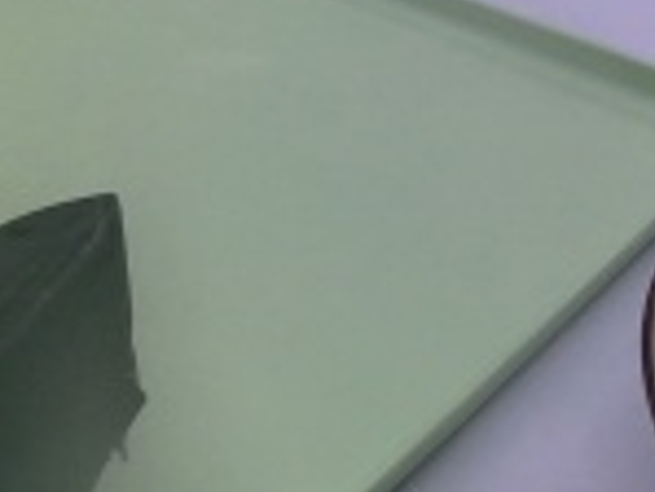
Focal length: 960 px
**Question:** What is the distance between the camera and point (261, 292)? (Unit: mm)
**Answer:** approximately 270 mm

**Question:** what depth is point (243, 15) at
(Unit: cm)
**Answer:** approximately 39.3 cm

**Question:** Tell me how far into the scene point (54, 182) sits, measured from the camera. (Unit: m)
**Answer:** approximately 0.320 m

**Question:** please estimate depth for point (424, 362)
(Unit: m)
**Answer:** approximately 0.242 m

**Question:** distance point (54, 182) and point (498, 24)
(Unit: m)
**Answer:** approximately 0.168 m

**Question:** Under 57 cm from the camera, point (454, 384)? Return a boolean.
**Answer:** true

